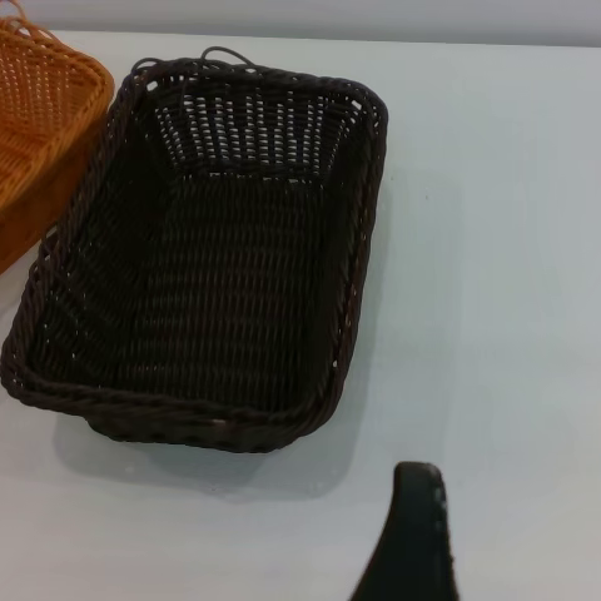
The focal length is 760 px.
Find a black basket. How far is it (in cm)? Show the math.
Location: (207, 262)
Edges: (153, 442), (252, 64)
Apparent span = √((252 − 153)² + (442 − 64)²) = 391 px
True span ≈ 29.7 cm
Depth = focal length × true span / apparent span = 760 × 29.7 / 391 = 57.7 cm
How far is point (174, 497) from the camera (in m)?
0.494
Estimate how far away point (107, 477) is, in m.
0.503
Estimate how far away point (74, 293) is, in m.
0.501
